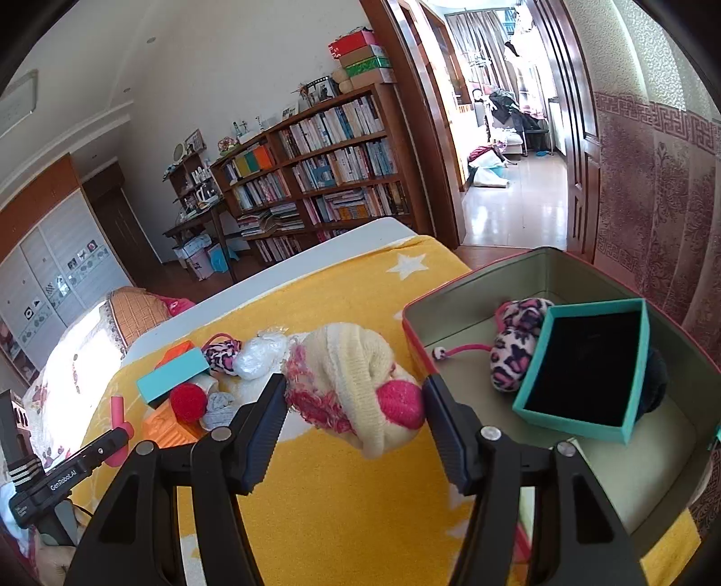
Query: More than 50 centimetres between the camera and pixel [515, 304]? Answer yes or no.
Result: No.
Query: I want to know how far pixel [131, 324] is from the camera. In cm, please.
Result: Approximately 107.8 centimetres.
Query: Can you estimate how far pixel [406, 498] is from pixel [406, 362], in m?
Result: roughly 0.128 metres
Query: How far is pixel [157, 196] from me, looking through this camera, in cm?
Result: 302.9 centimetres from the camera.
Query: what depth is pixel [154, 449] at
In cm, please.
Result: 6.1 centimetres from the camera.
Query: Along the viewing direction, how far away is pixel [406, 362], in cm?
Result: Close to 25.3 centimetres.
